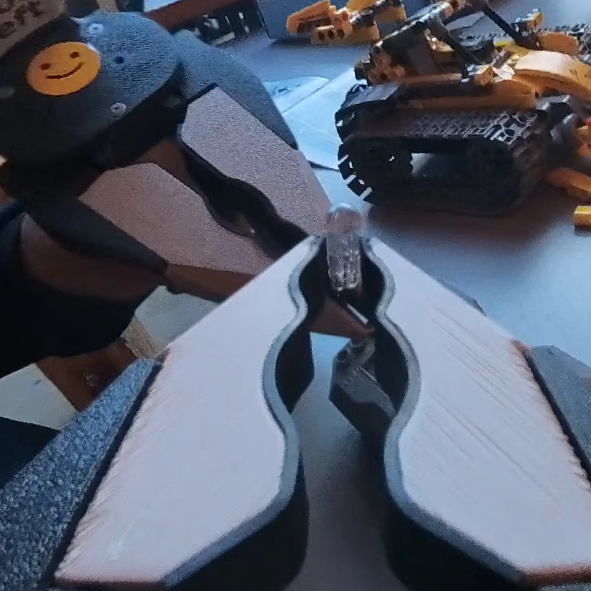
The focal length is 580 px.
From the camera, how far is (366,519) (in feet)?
0.655

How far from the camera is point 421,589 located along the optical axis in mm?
73

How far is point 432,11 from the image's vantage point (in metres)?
0.331

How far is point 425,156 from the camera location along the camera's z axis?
40.7 cm

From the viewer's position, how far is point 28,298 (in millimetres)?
304

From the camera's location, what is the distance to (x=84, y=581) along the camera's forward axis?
6.5 cm

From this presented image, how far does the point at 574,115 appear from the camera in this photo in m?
0.292
